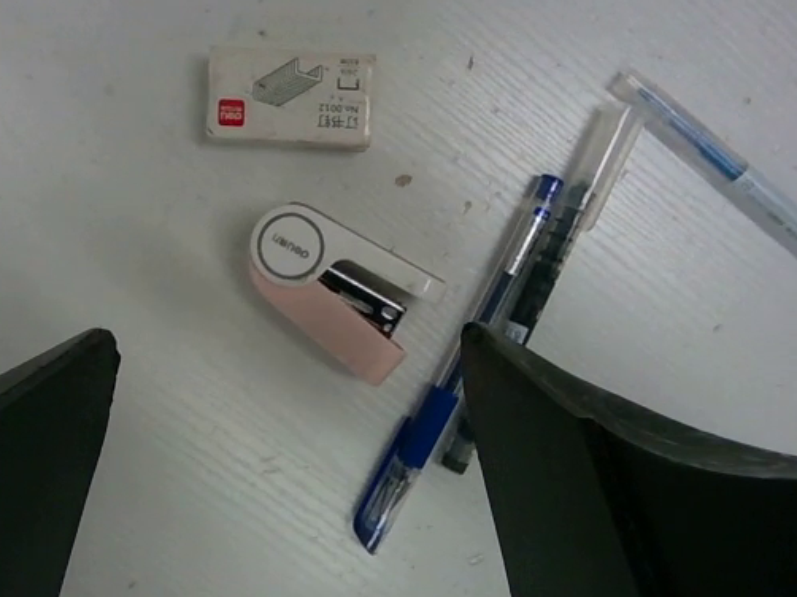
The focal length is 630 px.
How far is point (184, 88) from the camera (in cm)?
21.6
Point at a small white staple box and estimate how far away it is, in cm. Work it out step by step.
Location: (269, 96)
Opposite edges: (211, 92), (371, 103)
Span in the image = sqrt((371 - 211)^2 + (103 - 92)^2) = 160 px
True span ≈ 5.2 cm
Distance from the camera = focal length * true span / span in the image = 630 * 5.2 / 160 = 20.5 cm
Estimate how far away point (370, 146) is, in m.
0.219
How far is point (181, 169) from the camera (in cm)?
21.8
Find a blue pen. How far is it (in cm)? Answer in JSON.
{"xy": [421, 429], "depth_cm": 22.2}
